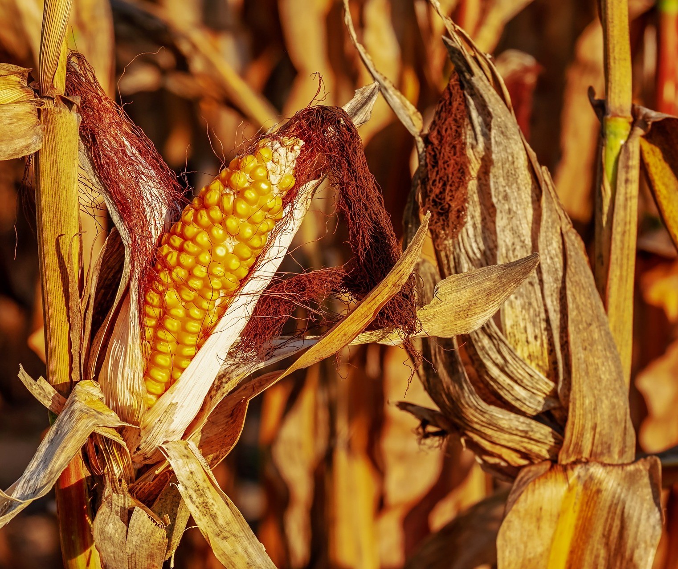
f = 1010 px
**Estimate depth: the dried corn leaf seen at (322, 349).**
Approx. 461 millimeters.

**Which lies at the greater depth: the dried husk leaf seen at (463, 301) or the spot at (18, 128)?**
The dried husk leaf seen at (463, 301).

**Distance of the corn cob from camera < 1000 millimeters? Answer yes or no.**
Yes.

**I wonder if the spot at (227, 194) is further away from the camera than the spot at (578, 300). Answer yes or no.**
No.

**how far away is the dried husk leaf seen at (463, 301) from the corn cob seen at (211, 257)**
Approx. 127 millimeters.

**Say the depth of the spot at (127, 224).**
Approx. 470 millimeters.

